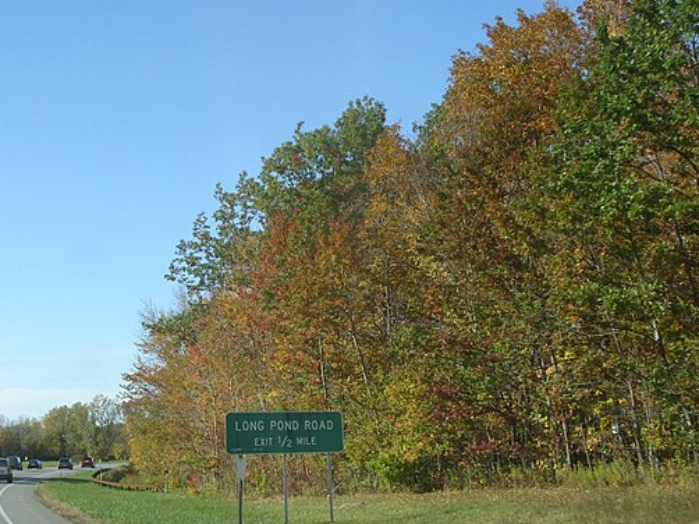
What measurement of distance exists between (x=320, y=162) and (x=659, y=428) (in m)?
31.7

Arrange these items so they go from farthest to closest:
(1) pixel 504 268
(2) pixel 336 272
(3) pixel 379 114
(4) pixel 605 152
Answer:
(3) pixel 379 114
(2) pixel 336 272
(1) pixel 504 268
(4) pixel 605 152

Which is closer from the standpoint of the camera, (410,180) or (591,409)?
(591,409)

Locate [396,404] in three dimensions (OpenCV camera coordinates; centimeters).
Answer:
(148, 460, 2758)

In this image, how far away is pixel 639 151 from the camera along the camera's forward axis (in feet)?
64.7

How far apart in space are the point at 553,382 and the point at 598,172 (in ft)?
19.5

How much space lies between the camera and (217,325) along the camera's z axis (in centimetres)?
4318

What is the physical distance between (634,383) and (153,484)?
41043mm

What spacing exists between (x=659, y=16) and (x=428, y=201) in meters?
10.8

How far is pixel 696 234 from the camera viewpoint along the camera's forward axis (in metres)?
19.9

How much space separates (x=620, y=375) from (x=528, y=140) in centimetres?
730

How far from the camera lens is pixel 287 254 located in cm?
3490

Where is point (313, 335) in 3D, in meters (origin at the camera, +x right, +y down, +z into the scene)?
(-1.32, 2.69, 31.36)

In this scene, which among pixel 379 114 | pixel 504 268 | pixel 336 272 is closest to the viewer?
pixel 504 268

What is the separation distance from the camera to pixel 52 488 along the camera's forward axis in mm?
42670

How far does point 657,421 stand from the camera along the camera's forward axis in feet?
68.8

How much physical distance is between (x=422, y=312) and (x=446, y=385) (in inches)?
115

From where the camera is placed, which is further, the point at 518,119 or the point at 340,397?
the point at 340,397

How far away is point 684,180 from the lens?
21.2 meters

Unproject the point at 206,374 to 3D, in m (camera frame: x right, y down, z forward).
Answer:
(-7.43, 5.84, 43.82)

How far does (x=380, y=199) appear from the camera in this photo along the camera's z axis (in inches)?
1177

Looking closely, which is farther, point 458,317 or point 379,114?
point 379,114

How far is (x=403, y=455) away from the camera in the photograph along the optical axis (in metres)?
26.9
